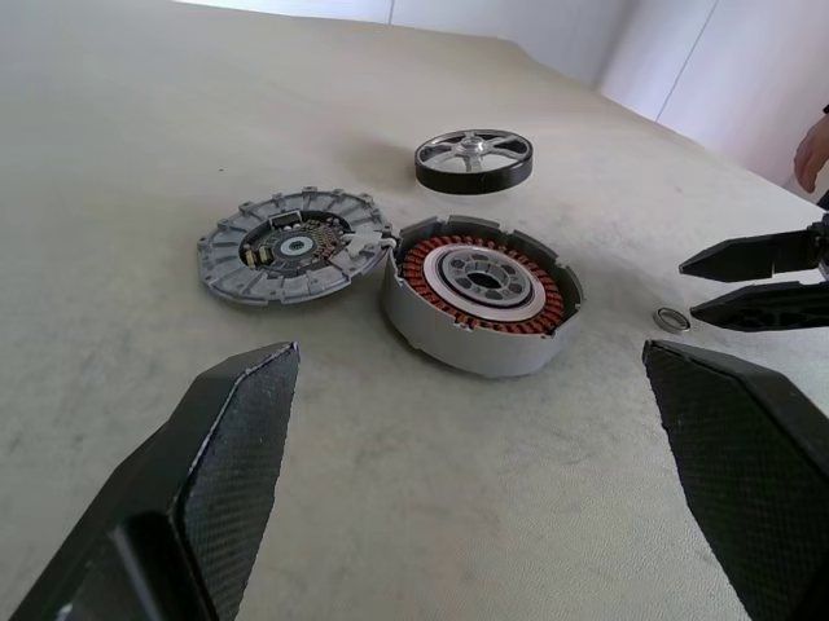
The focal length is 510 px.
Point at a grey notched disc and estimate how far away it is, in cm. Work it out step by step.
Location: (280, 251)
Endpoints: (199, 268), (389, 225)
Size in the image = sqrt((389 - 199)**2 + (268 - 225)**2) = 195 px
Actual size ~ 8.9 cm
Depth = focal length * actual size / size in the image = 510 * 8.9 / 195 = 23.3 cm
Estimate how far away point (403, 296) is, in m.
0.21
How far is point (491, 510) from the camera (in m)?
0.17
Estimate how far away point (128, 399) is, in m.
0.17
